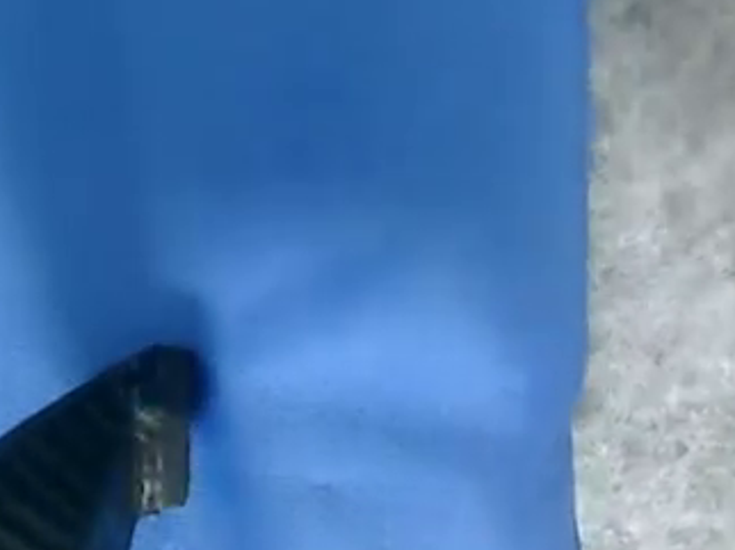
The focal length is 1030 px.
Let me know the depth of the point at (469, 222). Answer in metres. The point at (469, 222) sits 0.125 metres from the camera.
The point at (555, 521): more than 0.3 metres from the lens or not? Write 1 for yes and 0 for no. 0
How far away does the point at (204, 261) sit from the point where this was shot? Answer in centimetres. The point at (204, 261) lies at roughly 12.6 centimetres from the camera.
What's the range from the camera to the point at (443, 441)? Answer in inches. The depth of the point at (443, 441) is 5.7 inches.
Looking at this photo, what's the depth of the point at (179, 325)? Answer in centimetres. The range from the camera to the point at (179, 325) is 13.0 centimetres.
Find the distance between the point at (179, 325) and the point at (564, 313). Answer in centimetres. The actual distance between the point at (179, 325) and the point at (564, 313) is close to 5.0 centimetres.
